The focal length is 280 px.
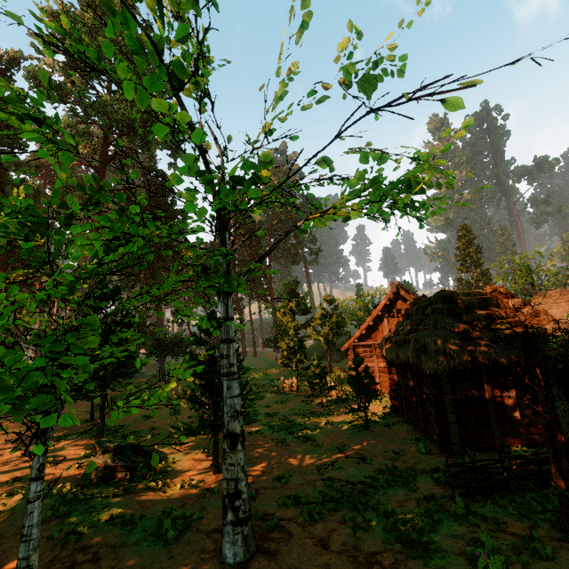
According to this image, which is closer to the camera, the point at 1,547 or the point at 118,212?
the point at 118,212

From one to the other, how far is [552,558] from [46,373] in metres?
9.38

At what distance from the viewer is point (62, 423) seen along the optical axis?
2143mm

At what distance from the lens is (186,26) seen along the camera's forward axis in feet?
13.7

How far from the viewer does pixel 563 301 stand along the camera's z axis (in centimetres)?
3328

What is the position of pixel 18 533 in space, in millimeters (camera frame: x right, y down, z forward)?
(-6669, 6246, 7125)

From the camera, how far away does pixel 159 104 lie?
3768mm

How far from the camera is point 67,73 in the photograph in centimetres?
3509

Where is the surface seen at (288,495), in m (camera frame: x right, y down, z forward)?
(0.12, 6.57, 8.85)

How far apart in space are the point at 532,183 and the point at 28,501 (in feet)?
345

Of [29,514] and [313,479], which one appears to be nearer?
[29,514]

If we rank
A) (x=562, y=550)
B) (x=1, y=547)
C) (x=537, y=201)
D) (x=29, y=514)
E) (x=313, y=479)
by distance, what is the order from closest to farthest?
(x=29, y=514) → (x=562, y=550) → (x=1, y=547) → (x=313, y=479) → (x=537, y=201)

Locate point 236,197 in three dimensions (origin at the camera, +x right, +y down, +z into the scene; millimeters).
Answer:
(-1061, -1898, 6230)

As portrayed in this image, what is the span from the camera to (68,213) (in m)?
5.27

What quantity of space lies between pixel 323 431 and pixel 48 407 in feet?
48.9

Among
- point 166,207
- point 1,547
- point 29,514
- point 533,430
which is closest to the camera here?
point 29,514

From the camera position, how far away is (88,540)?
6.96m

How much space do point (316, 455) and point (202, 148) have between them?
12467 mm

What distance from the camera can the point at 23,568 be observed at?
405 cm

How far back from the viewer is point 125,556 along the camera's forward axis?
647 centimetres

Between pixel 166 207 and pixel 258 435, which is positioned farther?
pixel 166 207

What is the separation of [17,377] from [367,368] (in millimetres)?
14630

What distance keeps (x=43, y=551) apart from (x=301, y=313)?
32.0 metres
